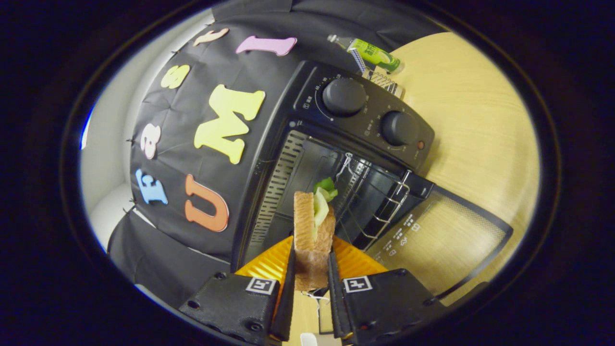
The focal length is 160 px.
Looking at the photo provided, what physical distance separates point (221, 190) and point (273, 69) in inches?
24.89

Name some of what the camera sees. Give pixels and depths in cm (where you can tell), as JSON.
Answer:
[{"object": "wooden desk", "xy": [481, 120]}, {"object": "wire rack", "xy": [379, 201]}, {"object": "sandwich", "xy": [313, 231], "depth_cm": 10.7}, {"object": "green bottle", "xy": [373, 52]}, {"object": "black toaster oven", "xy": [336, 158]}]

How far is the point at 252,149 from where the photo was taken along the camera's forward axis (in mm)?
566

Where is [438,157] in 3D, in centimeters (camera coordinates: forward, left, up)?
(12.7, -13.7, 2.7)

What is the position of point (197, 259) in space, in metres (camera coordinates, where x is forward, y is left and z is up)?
(0.627, 0.682, -0.553)

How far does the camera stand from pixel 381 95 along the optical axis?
0.343 feet

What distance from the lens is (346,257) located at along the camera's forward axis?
3.75 inches

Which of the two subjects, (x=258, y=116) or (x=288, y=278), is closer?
(x=288, y=278)

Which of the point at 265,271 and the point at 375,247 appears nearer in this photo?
the point at 265,271

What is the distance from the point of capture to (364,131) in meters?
0.117

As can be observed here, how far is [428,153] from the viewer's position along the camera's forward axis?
143 millimetres

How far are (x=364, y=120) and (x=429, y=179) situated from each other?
0.101 m

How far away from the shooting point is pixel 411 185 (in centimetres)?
14.2

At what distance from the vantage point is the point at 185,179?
24.60 inches

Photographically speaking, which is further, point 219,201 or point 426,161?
point 219,201

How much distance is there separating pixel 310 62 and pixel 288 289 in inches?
6.75

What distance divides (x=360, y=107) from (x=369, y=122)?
0.75 inches

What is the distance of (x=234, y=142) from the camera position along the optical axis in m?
0.568
